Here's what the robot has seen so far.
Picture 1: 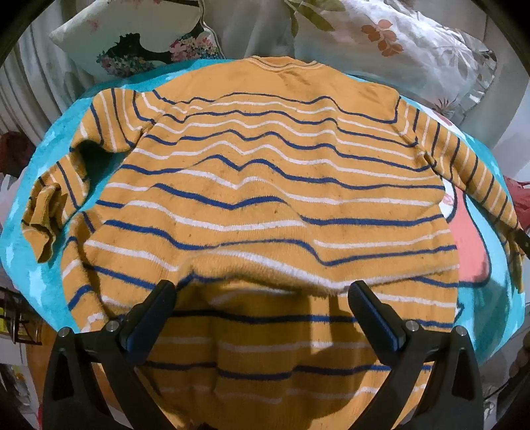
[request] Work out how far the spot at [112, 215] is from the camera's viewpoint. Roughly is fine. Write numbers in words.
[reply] Seventeen centimetres.
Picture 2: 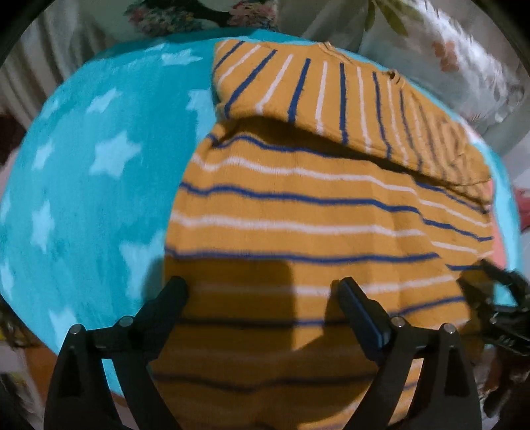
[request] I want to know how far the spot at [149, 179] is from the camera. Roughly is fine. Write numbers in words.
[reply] Fifteen centimetres.
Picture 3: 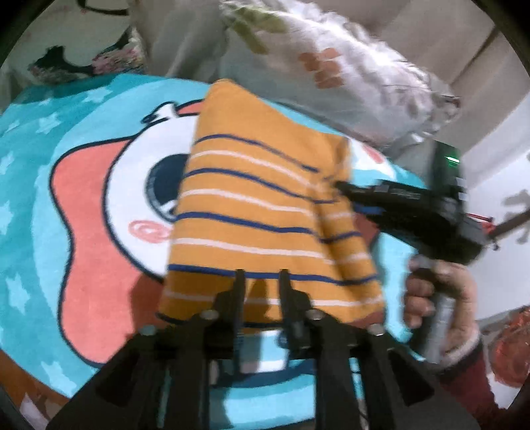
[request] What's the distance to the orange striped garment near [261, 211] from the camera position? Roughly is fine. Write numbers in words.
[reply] Eighteen centimetres.
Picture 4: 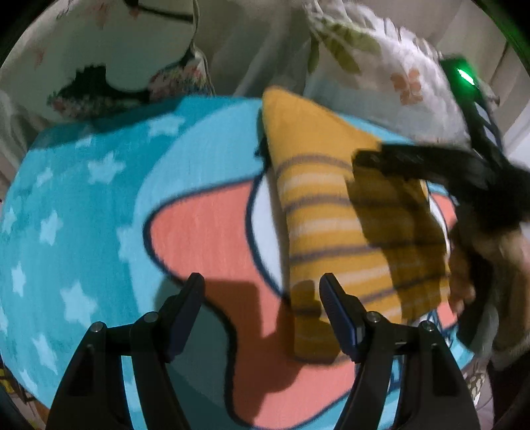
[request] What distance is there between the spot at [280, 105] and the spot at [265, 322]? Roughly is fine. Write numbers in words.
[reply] Twenty-three centimetres.
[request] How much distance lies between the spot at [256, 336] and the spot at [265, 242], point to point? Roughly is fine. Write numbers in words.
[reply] Nine centimetres.
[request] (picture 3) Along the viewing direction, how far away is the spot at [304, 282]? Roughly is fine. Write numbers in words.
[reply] Eighteen centimetres.
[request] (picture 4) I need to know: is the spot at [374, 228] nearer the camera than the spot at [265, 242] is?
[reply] Yes.
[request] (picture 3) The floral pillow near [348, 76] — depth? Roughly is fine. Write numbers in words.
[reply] Twenty-five centimetres.
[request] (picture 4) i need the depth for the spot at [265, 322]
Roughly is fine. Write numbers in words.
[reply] Seventeen centimetres.
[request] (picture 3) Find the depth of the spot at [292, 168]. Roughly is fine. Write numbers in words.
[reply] Twenty-two centimetres.
